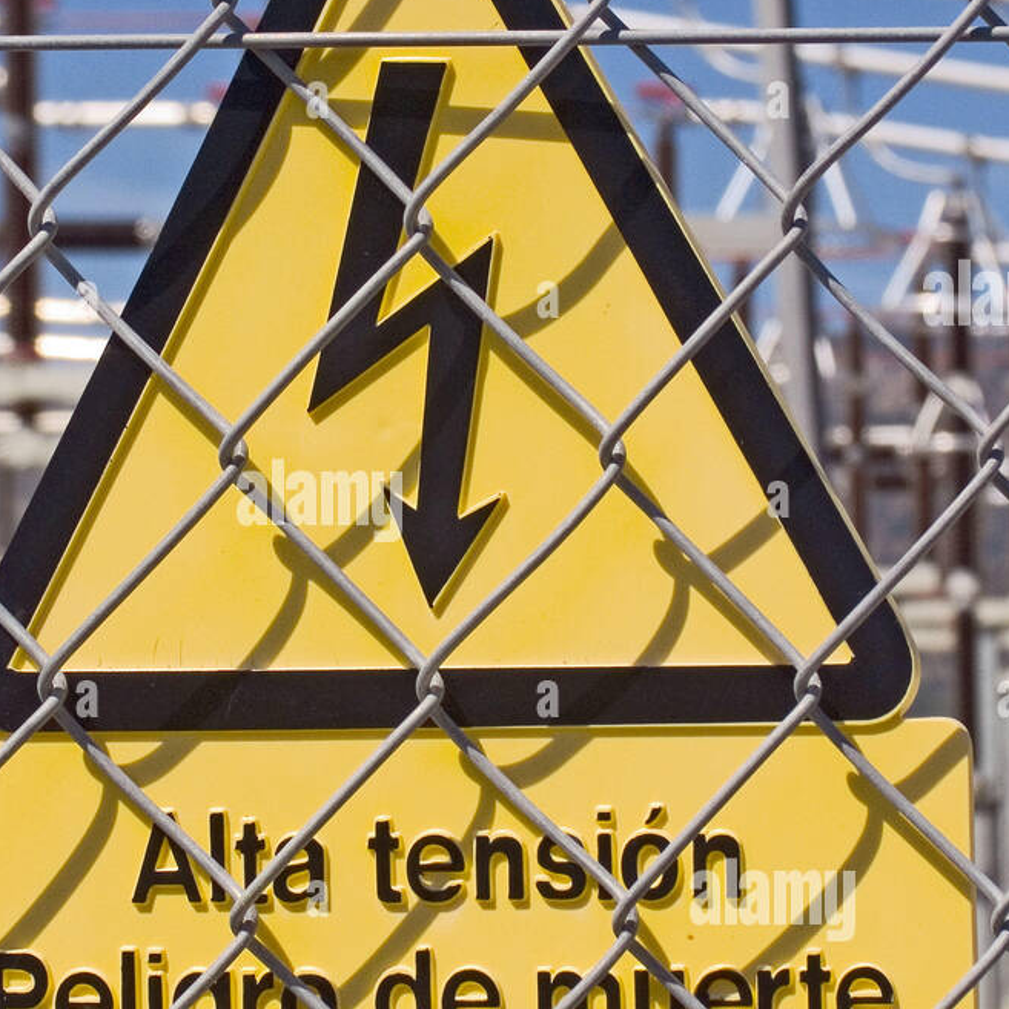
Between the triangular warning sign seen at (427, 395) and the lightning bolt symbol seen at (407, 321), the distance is 1.5 centimeters.
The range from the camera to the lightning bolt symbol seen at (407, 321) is 61.4 centimeters.
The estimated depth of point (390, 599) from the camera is 60.9 centimeters.
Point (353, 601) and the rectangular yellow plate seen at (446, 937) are 6.8 centimeters apart.
